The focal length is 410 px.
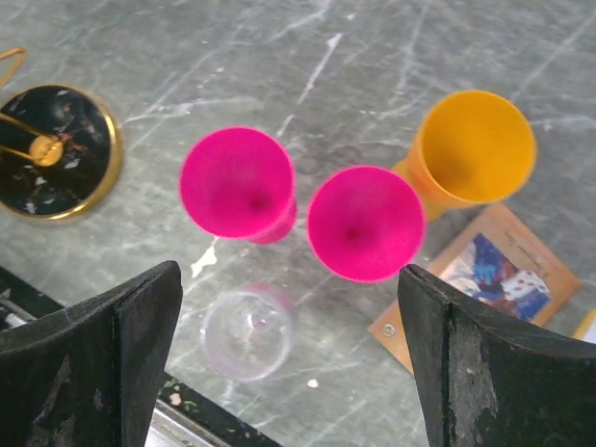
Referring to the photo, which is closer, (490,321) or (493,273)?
(490,321)

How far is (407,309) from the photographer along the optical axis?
0.139 m

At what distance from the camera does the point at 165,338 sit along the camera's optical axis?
0.133 m

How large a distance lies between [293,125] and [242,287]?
0.191 meters

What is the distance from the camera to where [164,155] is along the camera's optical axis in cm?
46.8

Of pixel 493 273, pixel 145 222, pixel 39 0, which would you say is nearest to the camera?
pixel 493 273

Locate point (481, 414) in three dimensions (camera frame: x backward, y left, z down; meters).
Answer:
(-0.084, -0.038, 0.040)

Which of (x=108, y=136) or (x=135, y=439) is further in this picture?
(x=108, y=136)

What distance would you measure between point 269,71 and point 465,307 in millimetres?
429

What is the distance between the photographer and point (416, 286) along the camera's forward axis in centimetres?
12.9

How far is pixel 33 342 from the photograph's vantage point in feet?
0.240

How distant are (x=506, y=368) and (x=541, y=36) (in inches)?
20.44

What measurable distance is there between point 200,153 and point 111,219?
21.7 centimetres

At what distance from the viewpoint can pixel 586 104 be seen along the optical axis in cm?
45.3

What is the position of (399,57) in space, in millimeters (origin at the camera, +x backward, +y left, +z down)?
(-468, -118, -192)

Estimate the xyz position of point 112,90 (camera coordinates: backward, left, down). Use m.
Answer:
(-0.479, 0.217, -0.155)

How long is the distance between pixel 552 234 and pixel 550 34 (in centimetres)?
23.2

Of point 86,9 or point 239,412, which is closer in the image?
point 239,412

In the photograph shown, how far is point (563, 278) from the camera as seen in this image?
1.414 feet

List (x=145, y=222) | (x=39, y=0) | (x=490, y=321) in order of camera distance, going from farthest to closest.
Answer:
(x=39, y=0) > (x=145, y=222) > (x=490, y=321)

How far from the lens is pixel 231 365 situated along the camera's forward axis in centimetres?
27.3

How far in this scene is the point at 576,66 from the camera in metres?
0.458

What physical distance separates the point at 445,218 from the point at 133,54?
1.339ft
